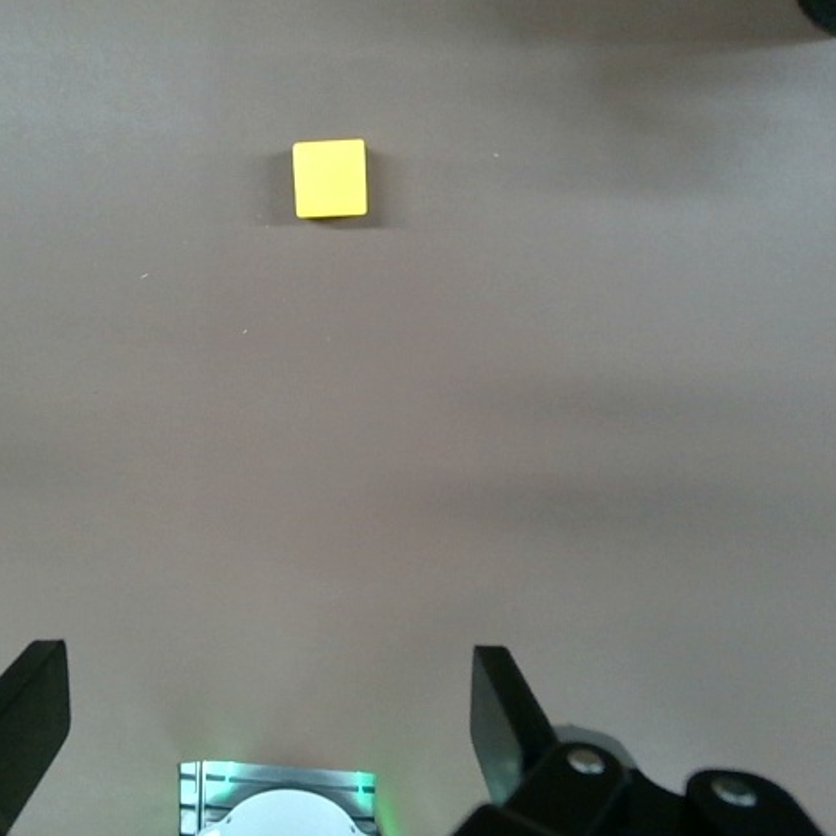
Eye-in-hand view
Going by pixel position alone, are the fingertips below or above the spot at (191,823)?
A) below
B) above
B

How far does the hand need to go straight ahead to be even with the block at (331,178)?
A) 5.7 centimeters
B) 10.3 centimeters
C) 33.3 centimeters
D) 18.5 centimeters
C

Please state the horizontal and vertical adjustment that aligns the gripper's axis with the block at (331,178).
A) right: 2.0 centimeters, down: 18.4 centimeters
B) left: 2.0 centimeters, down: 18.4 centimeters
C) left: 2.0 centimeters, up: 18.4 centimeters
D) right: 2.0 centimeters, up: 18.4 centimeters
D

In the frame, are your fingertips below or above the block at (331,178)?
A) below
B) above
A

